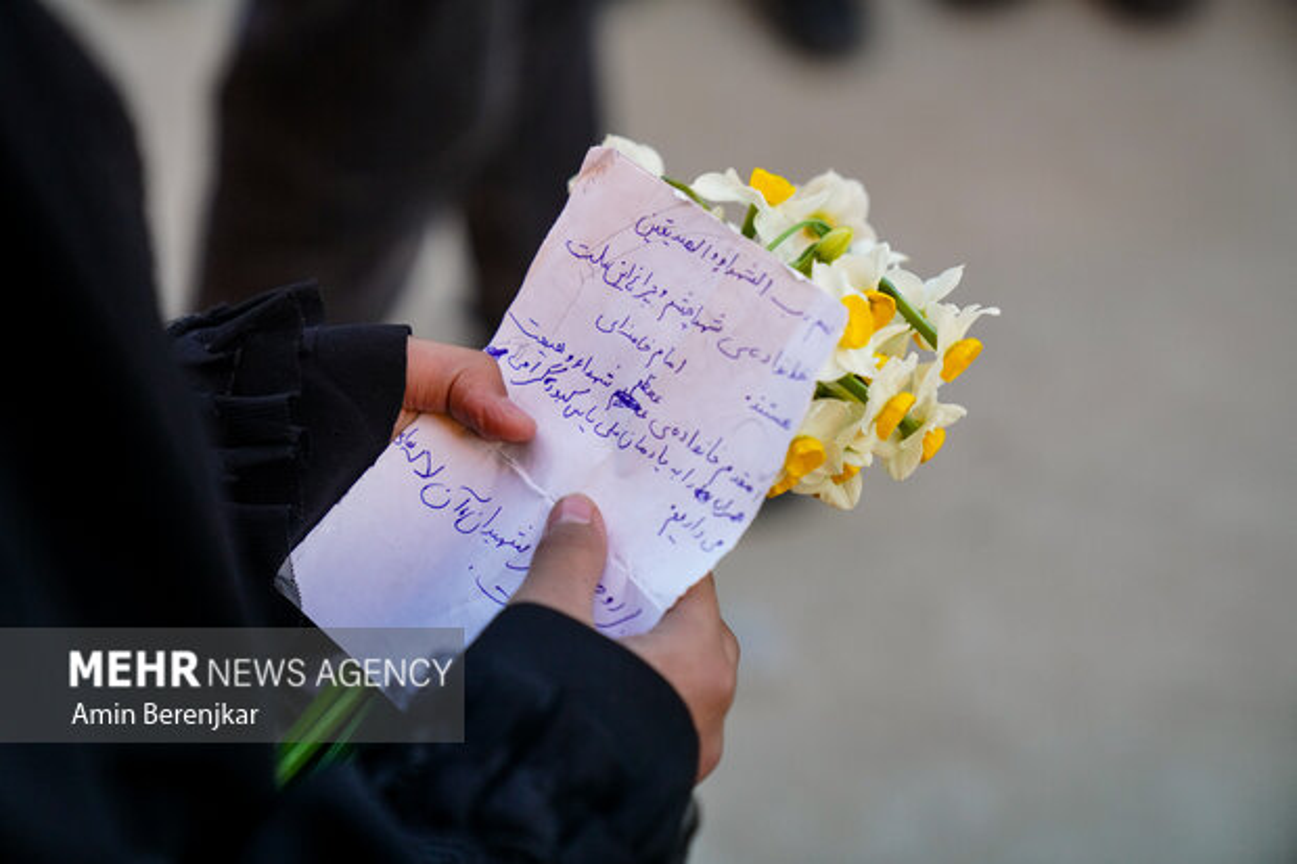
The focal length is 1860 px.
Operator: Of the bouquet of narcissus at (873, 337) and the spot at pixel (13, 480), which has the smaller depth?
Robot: the spot at pixel (13, 480)
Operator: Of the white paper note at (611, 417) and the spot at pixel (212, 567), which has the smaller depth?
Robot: the spot at pixel (212, 567)
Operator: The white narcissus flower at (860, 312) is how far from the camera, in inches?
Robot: 22.5 in
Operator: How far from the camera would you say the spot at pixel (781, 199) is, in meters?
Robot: 0.617 m
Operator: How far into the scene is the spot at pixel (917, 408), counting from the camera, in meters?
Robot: 0.583 m
